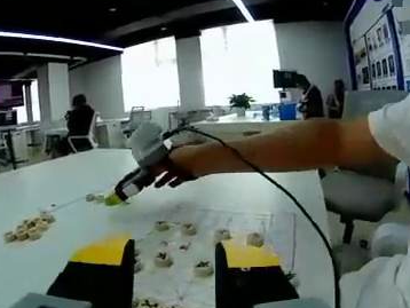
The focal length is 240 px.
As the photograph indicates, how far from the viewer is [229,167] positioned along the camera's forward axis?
1.474 ft

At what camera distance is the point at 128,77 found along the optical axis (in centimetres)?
578.7

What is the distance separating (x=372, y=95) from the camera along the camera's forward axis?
1.224 meters

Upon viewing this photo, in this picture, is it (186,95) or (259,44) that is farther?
(186,95)

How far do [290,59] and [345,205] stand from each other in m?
4.270

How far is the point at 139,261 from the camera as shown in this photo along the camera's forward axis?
0.319m

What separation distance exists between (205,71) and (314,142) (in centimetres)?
505.2

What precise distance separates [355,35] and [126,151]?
14.066ft

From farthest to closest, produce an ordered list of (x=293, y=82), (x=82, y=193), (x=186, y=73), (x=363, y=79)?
(x=186, y=73) → (x=293, y=82) → (x=363, y=79) → (x=82, y=193)

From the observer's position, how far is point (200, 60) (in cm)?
511.7

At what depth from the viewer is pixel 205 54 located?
503.8cm

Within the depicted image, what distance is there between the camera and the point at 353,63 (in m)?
3.816

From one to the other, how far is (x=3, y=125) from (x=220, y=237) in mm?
3512

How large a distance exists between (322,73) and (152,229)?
4.895m

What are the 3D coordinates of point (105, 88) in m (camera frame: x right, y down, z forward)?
(-2.582, -1.707, 5.837)

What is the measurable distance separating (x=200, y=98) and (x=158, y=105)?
1.065 m

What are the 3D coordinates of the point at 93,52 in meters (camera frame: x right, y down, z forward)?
(-2.897, -2.686, 5.505)

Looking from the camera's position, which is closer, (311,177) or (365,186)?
(311,177)

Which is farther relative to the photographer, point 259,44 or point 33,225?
point 259,44

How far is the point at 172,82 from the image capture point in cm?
545.4

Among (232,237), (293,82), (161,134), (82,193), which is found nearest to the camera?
(232,237)

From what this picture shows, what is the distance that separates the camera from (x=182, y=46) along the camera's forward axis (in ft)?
17.011

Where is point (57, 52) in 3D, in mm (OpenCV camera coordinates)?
(-3652, -2551, 4892)
